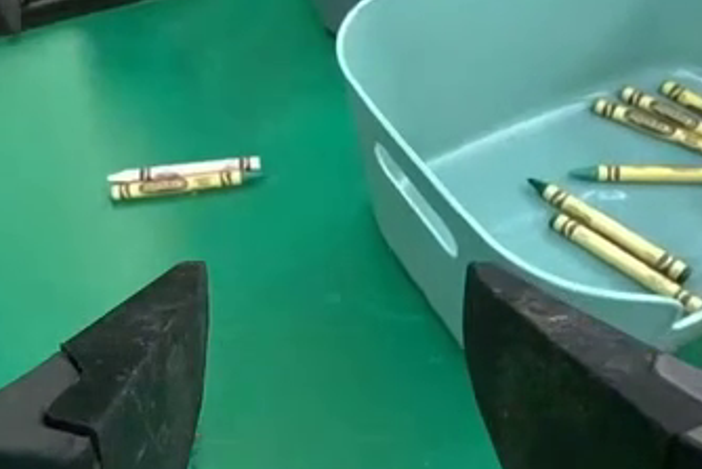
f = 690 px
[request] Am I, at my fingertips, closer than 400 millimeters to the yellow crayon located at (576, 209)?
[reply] Yes.
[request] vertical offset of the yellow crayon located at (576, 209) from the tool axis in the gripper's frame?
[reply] Down by 84 millimeters.
